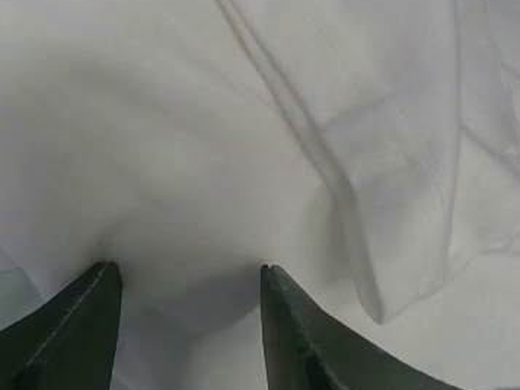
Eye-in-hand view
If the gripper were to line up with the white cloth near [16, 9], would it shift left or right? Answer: left
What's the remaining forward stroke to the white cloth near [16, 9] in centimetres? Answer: 4.0 centimeters
